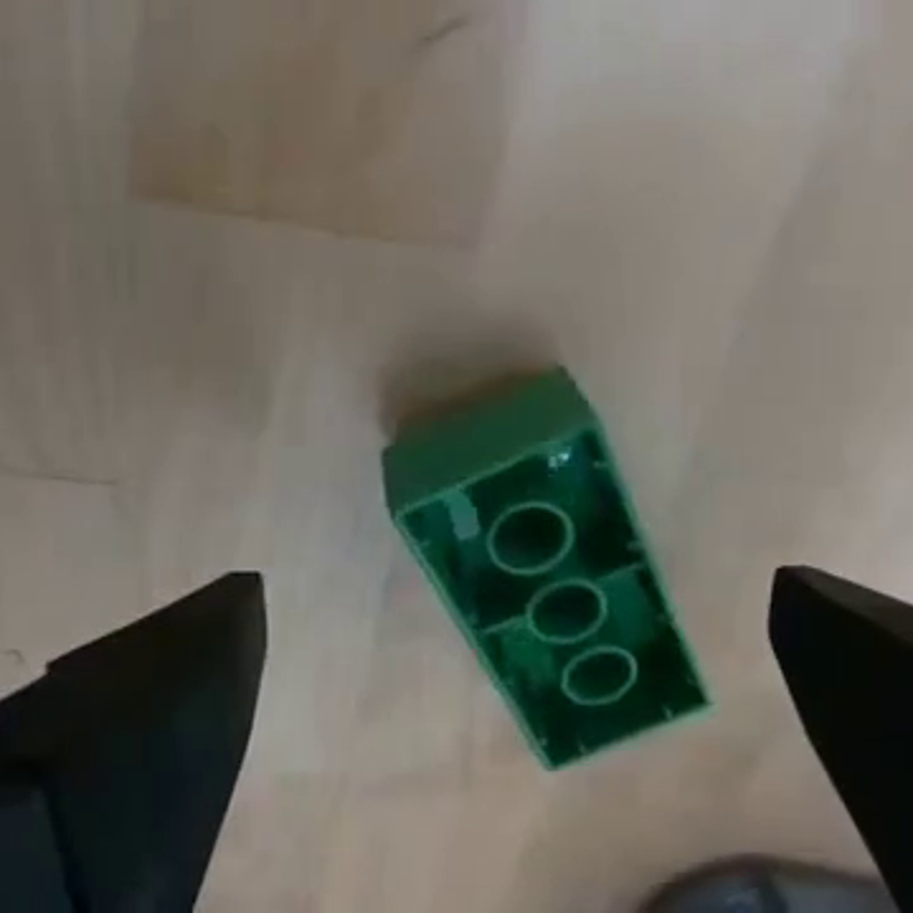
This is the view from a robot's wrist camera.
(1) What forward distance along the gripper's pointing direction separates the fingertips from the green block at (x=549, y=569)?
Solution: 1.4cm
